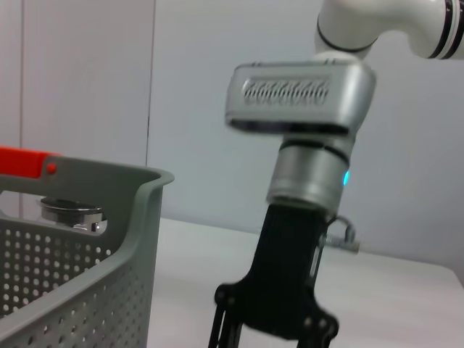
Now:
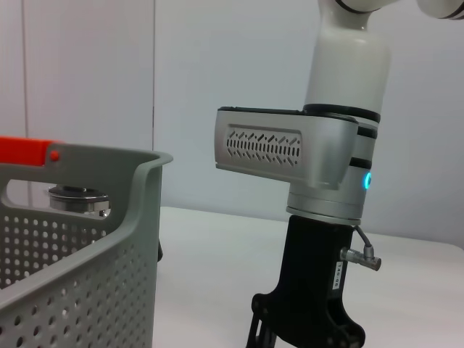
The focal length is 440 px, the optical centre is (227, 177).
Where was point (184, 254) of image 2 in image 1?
[175, 269]
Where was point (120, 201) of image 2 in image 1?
[119, 219]
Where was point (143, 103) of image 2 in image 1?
[139, 113]
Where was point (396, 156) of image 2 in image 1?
[390, 176]
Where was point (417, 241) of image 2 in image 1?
[408, 261]
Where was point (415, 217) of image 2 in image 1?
[406, 238]
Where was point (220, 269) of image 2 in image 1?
[211, 285]
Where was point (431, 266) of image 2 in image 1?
[421, 288]
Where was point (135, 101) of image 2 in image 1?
[131, 111]
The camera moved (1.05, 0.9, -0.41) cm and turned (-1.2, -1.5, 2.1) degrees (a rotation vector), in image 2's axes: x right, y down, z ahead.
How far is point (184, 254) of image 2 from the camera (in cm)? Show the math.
Same point in image 1: (175, 269)
Lens distortion: small
With the camera's turn undone = (175, 269) rotated by (1.2, 1.5, -2.1) degrees = (190, 261)
Parallax in y = 261 - 254 = 7 px, too small to triangulate
Depth by eye: about 67.2 cm
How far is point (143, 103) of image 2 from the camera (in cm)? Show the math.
Same point in image 1: (139, 113)
Lens distortion: small
With the camera's turn undone = (139, 113) rotated by (1.2, 1.5, -2.1) degrees = (148, 107)
Parallax in x = 148 - 143 = 5 px, too small to triangulate
Depth by eye: about 87.8 cm
